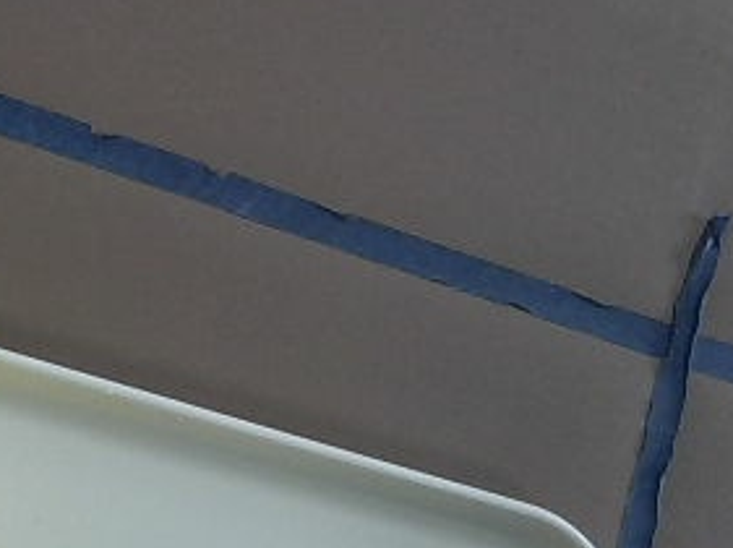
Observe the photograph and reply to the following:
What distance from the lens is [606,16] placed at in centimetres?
34.6

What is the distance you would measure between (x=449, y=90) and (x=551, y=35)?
34mm

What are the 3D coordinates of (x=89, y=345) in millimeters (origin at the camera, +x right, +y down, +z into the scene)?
(-67, 18, 290)

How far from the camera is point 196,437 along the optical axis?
293 mm

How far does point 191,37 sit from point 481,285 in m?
0.099

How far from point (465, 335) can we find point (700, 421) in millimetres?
71

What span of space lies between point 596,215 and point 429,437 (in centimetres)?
7.7

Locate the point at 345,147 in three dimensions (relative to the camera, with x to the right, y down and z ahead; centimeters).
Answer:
(-0.6, -3.3, 31.8)

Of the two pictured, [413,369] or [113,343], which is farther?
[413,369]

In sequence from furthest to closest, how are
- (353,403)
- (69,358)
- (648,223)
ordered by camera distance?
(648,223) > (353,403) > (69,358)

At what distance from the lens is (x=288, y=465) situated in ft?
0.984

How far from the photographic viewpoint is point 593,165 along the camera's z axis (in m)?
0.339

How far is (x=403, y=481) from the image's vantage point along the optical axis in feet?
0.995

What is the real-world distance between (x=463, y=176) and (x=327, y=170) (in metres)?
0.037

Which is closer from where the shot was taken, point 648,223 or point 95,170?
point 95,170

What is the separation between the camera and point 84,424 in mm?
286

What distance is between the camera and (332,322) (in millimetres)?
311

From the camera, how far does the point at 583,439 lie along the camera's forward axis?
32.9cm

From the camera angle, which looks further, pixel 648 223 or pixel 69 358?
pixel 648 223

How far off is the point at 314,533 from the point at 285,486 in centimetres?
1.4

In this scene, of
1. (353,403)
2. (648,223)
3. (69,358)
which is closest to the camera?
(69,358)

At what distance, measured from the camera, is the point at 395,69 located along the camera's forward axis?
12.78 inches

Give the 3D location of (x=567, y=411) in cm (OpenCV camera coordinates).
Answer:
(5.2, 3.6, 32.8)
